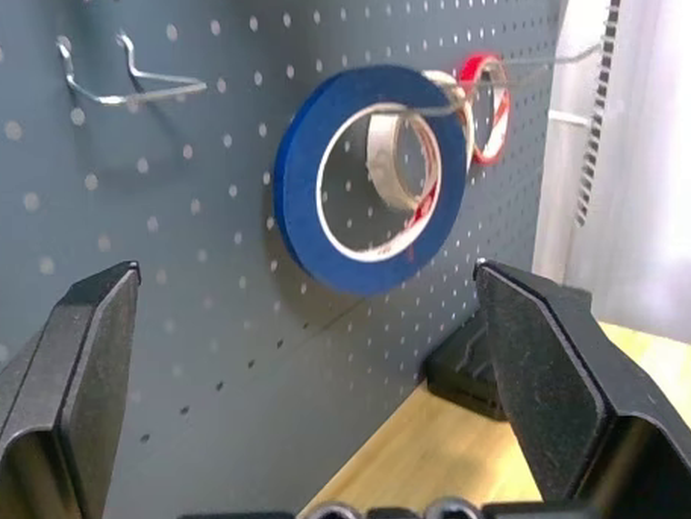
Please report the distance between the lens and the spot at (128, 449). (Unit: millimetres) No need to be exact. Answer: 256
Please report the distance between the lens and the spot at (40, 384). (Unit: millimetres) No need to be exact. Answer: 81
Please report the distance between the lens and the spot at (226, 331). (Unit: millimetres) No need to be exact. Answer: 303
